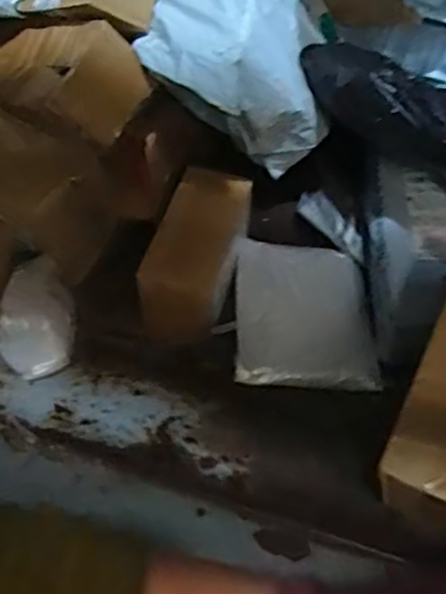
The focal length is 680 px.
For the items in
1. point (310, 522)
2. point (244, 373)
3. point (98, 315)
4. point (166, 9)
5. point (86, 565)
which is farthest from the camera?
point (98, 315)

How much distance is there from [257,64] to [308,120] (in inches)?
4.04

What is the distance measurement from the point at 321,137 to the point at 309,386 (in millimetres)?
247

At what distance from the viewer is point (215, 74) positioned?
0.534 meters

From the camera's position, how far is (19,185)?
0.647 metres

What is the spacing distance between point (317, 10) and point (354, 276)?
0.285 metres

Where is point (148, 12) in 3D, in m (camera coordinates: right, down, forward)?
(-0.066, -0.250, 0.568)

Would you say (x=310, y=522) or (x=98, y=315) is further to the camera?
(x=98, y=315)

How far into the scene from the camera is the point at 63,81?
1.779ft

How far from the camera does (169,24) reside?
0.565 meters

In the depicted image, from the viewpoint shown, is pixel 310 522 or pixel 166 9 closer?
pixel 310 522

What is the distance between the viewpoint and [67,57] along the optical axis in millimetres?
553

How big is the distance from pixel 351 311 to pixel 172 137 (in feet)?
0.867

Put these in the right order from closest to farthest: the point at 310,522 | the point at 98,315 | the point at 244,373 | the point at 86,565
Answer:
the point at 86,565 → the point at 310,522 → the point at 244,373 → the point at 98,315

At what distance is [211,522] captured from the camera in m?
0.520

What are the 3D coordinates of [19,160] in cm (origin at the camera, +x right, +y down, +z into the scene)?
(-19.7, -13.2, 64.5)

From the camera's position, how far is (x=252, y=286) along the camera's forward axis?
73.7 centimetres

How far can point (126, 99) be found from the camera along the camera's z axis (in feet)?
1.873

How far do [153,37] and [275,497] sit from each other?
1.273 feet

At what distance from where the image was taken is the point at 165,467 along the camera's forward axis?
0.555 metres

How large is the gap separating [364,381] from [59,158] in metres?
0.365

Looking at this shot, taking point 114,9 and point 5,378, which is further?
point 5,378

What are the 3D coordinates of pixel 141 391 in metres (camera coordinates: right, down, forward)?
(-0.073, 0.083, 0.629)
